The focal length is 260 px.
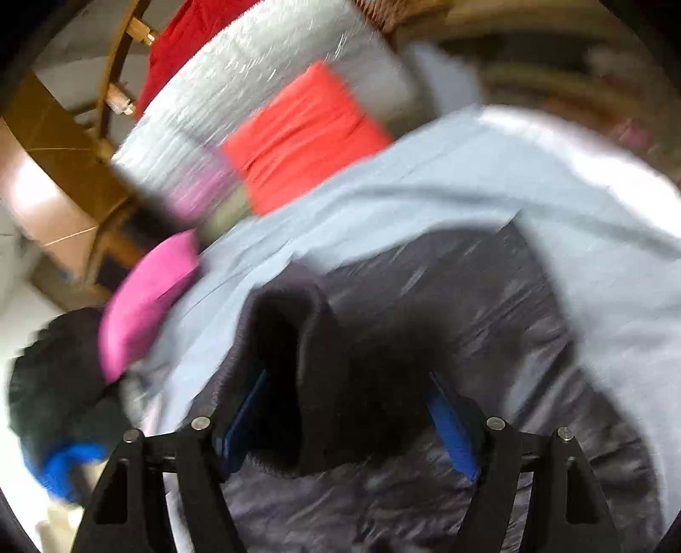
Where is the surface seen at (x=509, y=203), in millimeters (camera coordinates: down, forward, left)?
(-101, 222, -173)

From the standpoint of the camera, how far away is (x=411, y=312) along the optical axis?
0.678 feet

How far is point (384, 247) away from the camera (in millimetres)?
292

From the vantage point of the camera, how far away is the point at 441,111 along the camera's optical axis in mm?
677

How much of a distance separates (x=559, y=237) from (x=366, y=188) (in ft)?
0.923

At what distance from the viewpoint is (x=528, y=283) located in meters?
0.147

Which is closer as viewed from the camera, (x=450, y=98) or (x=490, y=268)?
(x=490, y=268)

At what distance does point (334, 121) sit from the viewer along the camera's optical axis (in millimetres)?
554

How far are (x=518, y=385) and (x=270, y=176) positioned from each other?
704 mm

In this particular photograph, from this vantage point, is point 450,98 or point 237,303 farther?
point 450,98

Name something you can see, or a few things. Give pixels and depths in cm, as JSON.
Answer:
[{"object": "jacket", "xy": [489, 306], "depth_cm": 15.9}]

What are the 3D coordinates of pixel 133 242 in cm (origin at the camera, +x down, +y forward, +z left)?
(-20.8, 71.3, 78.0)

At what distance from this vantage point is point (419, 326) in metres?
0.194

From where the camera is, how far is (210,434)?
2.57 inches

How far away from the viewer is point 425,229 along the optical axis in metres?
0.274

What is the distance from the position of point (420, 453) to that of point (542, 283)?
0.141m

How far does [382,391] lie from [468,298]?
0.092 meters

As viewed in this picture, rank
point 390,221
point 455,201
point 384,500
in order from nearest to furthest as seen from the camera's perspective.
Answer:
point 384,500 < point 455,201 < point 390,221
